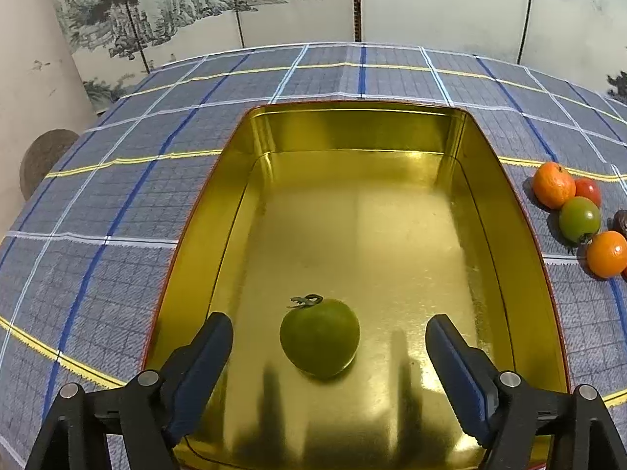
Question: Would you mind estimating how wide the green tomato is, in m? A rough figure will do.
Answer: about 0.04 m

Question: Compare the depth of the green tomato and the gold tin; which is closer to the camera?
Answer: the green tomato

